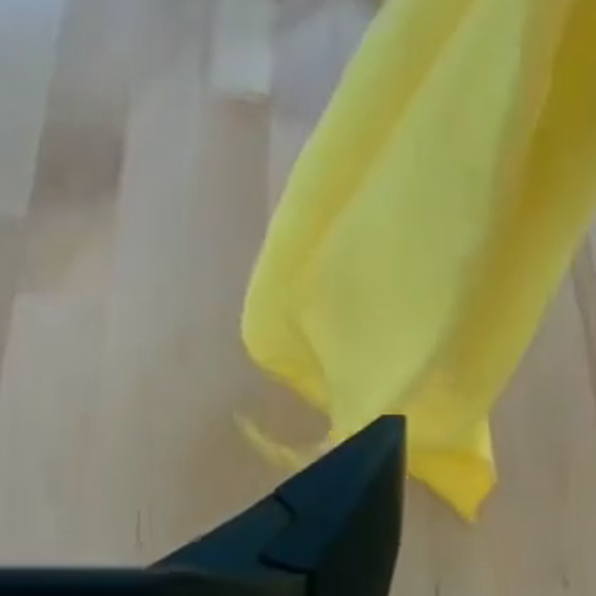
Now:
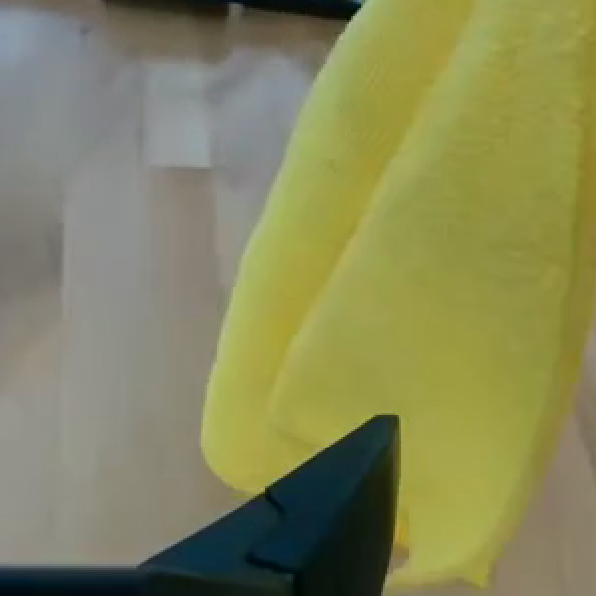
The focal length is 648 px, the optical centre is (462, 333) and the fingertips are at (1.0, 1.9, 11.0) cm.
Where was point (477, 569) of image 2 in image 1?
[464, 498]
